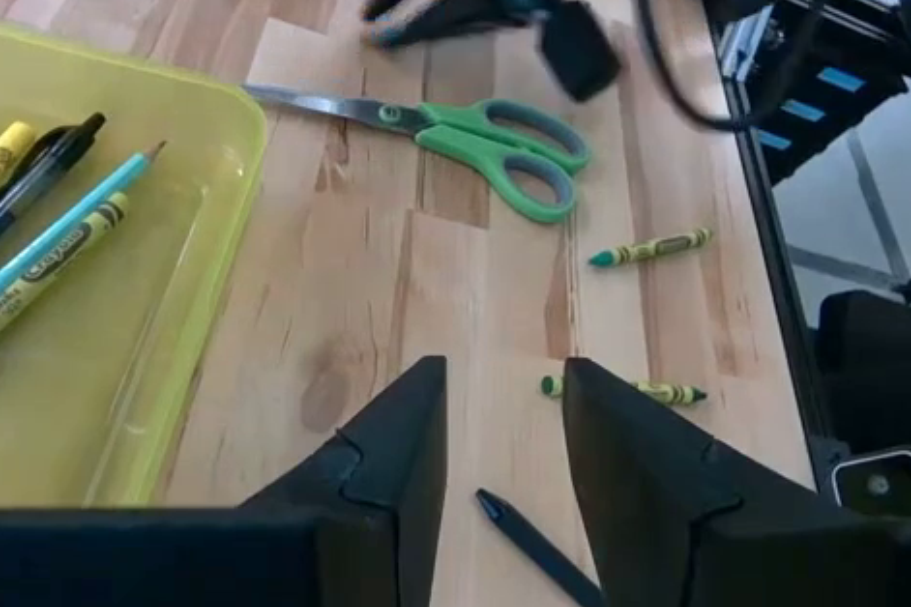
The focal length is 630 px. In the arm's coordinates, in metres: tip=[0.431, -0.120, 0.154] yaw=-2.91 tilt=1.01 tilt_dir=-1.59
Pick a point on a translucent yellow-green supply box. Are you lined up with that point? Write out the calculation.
Translucent yellow-green supply box: at (47, 219)
Going straight down, the gripper lands at: (340, 558)
Error right in the picture ≈ -0.129 m
Error up in the picture ≈ 0.112 m
Picture right, in the arm's axes = (cos(yaw), sin(yaw)) = (cos(-2.91), sin(-2.91)) = (-0.973, -0.230)
Picture up, in the arm's axes = (-sin(yaw), cos(yaw)) = (0.230, -0.973)
Move = error right * picture right + error up * picture up = -0.129 * (-0.973, -0.230) + 0.112 * (0.230, -0.973) = (0.151, -0.079) m
Goal = tip + move = (0.431, -0.120) + (0.151, -0.079) = (0.582, -0.199) m
Length of the move = sqrt(0.151^2 + (-0.079)^2) = 0.170 m
Lined up (within 0.02 m)? 0.170 >= 0.02, so no
